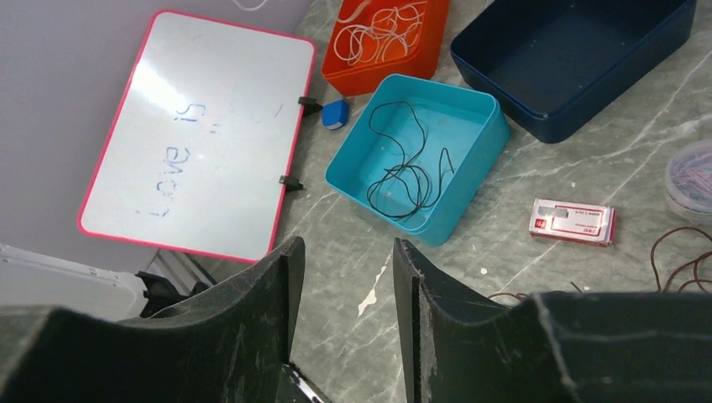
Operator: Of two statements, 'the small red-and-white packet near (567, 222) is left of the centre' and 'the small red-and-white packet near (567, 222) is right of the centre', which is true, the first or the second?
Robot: the second
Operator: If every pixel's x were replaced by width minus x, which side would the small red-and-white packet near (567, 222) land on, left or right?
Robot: left
